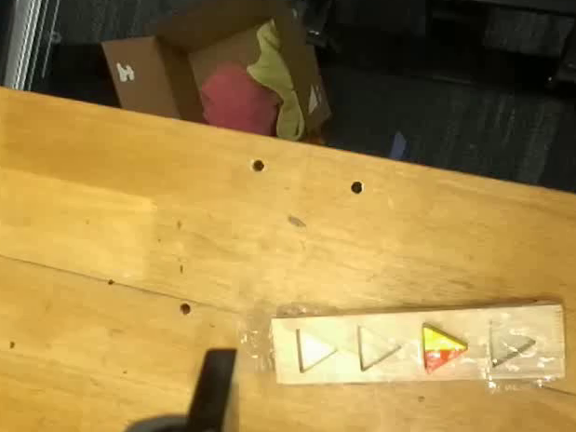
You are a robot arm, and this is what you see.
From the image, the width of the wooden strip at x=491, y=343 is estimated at 0.054 metres.
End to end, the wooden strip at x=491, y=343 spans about 0.217 metres.
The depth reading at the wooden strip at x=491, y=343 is 0.502 metres.
